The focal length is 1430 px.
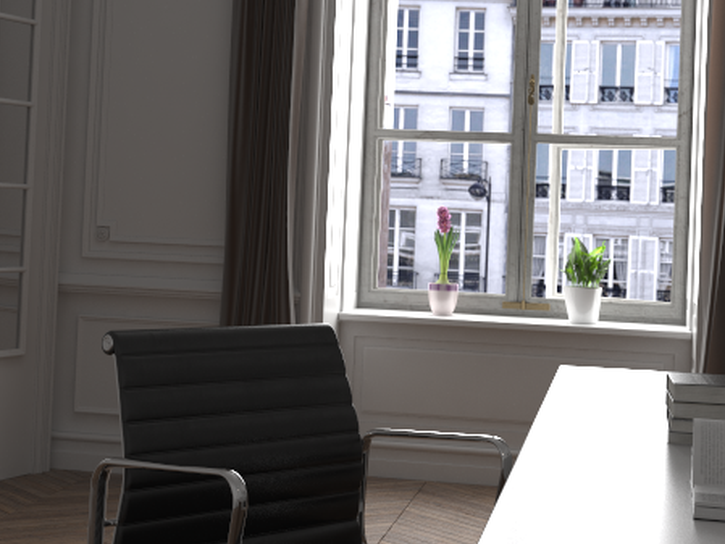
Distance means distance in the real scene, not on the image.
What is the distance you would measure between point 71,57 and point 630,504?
4538mm

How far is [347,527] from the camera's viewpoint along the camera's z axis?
2516 mm

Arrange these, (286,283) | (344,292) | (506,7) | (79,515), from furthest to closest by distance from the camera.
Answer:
(506,7) > (344,292) > (286,283) > (79,515)

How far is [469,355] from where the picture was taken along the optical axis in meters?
6.08

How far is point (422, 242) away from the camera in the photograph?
927 cm

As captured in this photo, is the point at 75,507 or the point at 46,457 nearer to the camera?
the point at 75,507

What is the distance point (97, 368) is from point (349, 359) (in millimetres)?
1066

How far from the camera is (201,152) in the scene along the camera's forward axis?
5.91 m

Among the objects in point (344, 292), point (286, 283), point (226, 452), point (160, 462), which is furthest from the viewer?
point (344, 292)

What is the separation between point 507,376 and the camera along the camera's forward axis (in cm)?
606

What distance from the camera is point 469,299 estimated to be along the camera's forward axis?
638 cm

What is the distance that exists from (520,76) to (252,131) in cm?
130

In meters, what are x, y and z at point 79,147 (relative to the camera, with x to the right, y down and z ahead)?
(-1.19, -0.53, 6.00)

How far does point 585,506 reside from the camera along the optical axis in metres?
1.90

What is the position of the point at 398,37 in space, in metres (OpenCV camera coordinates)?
(0.23, -1.53, 9.22)

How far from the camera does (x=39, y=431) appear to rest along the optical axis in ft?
19.4

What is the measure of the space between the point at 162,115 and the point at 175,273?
66 cm

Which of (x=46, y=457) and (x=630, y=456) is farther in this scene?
(x=46, y=457)

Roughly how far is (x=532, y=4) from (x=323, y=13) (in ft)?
3.49

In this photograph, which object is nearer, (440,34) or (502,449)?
(502,449)

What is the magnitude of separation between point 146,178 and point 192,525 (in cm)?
382

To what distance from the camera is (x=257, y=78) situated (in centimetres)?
577

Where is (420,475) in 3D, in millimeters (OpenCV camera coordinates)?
(246, 857, 6119)
